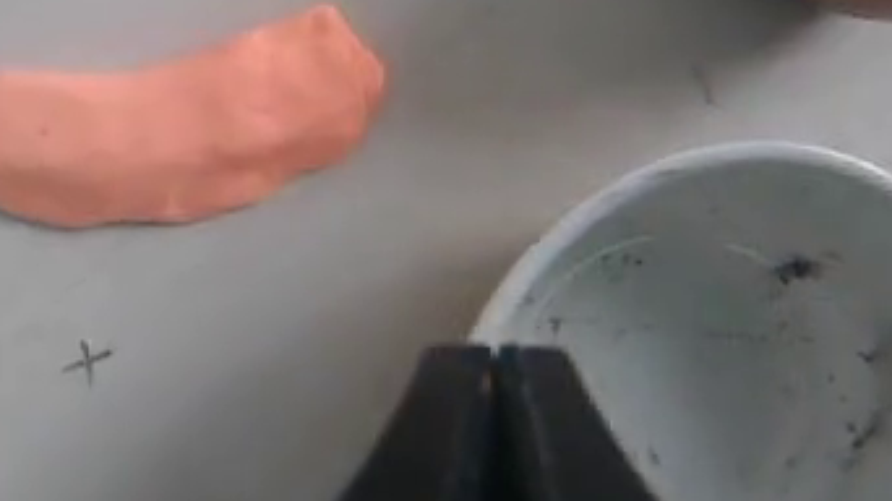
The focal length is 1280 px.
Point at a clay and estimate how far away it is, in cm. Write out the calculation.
Location: (189, 139)
Endpoints: (157, 66), (188, 220)
Size in pixels = √((188 - 157)² + (220 - 66)²) = 157 px
Real size ≈ 3.3 cm
Depth = focal length × real size / size in pixels = 1280 × 3.3 / 157 = 26.9 cm
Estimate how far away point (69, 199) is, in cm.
25.9
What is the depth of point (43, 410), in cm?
26.8
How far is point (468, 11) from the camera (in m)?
0.287
